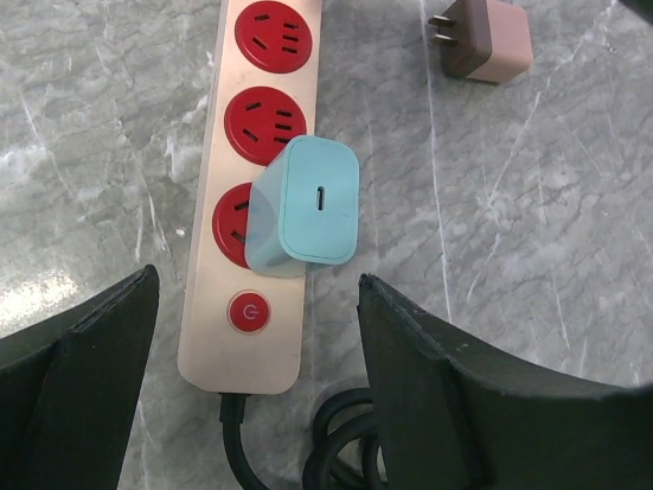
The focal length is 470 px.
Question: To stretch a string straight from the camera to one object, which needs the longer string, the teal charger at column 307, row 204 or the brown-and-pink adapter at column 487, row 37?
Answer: The brown-and-pink adapter

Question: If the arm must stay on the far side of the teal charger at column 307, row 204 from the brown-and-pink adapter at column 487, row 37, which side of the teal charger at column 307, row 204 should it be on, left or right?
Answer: Left

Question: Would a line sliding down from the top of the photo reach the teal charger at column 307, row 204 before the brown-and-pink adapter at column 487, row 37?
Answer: No

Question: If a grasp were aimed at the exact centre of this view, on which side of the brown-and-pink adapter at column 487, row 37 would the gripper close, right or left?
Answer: Left

